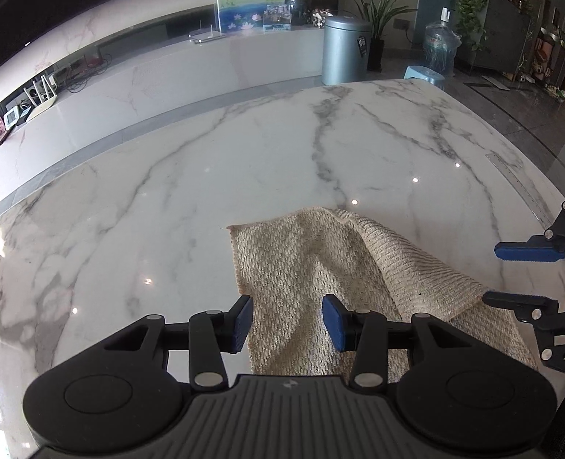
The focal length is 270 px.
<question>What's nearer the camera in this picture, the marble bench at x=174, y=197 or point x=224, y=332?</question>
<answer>Point x=224, y=332 is the nearer one.</answer>
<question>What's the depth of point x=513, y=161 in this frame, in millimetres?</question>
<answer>It's roughly 330 mm from the lens.</answer>
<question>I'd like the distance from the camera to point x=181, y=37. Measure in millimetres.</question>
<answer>That's 1231 mm.</answer>
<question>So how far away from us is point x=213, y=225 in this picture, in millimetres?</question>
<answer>Close to 259 mm.</answer>
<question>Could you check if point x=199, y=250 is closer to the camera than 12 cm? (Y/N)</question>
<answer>N</answer>
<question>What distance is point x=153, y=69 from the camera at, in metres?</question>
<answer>It's about 1.034 m away.</answer>
